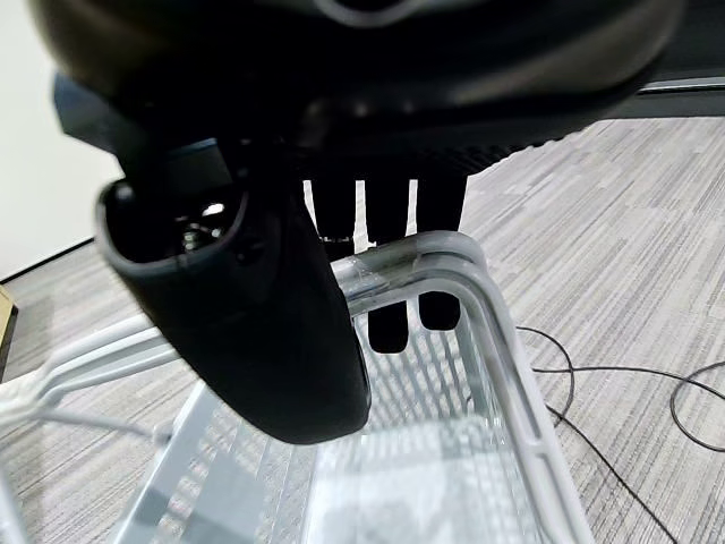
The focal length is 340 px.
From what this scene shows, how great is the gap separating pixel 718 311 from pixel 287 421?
105.7 centimetres

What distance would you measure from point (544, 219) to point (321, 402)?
1.41 m

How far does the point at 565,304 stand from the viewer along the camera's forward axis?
91.5 cm

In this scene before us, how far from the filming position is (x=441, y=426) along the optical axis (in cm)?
34.2

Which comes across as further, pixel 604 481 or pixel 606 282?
pixel 606 282

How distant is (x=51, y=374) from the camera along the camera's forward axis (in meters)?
0.16

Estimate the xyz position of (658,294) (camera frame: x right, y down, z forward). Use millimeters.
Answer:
(736, 29, 845)

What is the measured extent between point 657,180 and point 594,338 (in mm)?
838

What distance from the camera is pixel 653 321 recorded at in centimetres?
79.1

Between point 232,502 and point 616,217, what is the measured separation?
135.3 centimetres

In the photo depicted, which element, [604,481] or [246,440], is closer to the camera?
[246,440]

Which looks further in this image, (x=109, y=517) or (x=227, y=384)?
(x=109, y=517)

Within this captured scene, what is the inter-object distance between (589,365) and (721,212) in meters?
0.72

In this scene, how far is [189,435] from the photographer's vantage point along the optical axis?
0.24 metres

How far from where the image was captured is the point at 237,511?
0.836ft

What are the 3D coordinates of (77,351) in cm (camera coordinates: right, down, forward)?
(-12.1, 3.0, 14.7)

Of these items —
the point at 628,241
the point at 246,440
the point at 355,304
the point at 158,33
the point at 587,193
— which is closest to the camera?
the point at 158,33

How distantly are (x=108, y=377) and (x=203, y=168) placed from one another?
13.5 centimetres

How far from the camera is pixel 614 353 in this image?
2.492ft

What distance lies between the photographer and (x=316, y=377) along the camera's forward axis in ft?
0.24

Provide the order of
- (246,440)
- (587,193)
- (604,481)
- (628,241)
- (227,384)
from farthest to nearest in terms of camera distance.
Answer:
1. (587,193)
2. (628,241)
3. (604,481)
4. (246,440)
5. (227,384)

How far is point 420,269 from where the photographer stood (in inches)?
3.95

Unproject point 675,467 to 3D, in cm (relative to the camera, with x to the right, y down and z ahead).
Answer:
(51.9, 30.5, 55.6)
